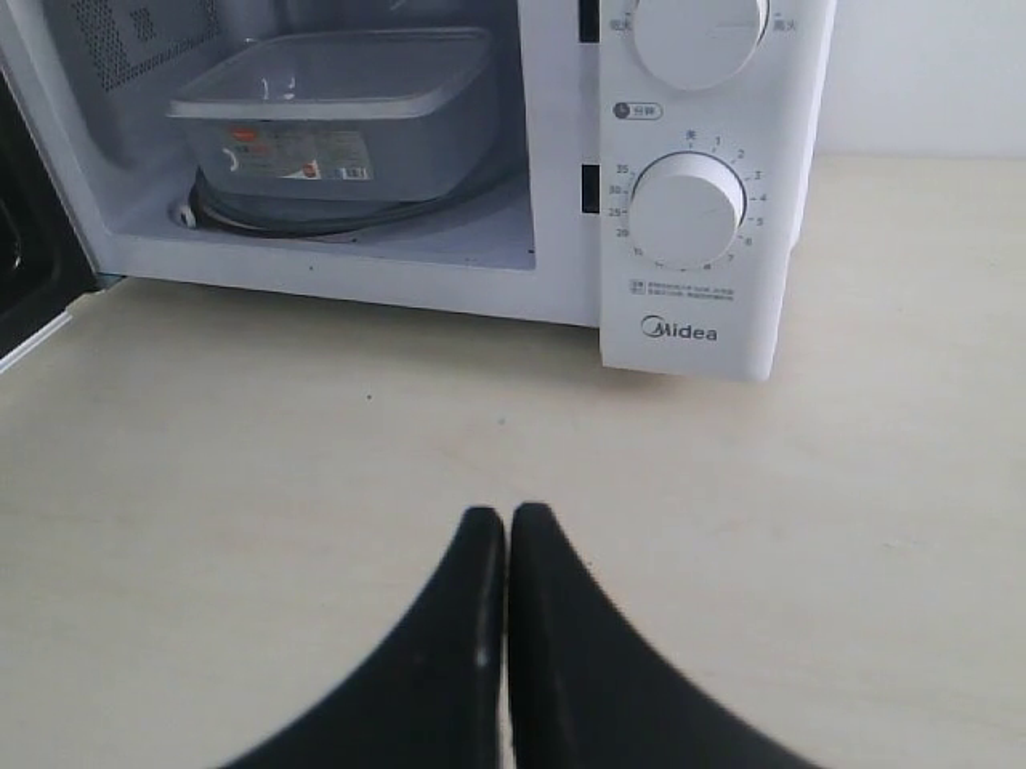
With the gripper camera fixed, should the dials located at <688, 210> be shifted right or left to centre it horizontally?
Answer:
left
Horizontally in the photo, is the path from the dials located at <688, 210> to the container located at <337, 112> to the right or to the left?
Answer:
left
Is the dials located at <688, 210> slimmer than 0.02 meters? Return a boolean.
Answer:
False
